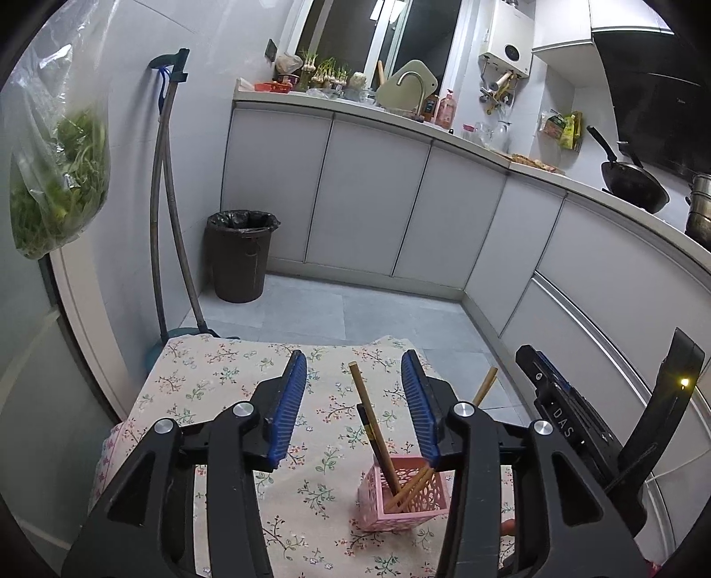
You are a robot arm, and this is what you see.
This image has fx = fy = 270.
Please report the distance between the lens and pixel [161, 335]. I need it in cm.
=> About 56.6 cm
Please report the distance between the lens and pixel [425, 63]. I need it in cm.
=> About 127.8 cm
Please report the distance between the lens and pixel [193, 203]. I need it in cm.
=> About 75.0 cm
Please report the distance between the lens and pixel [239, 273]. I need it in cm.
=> About 91.5 cm
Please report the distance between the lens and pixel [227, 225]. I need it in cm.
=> About 94.7 cm
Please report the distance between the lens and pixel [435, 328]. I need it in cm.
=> About 114.8 cm
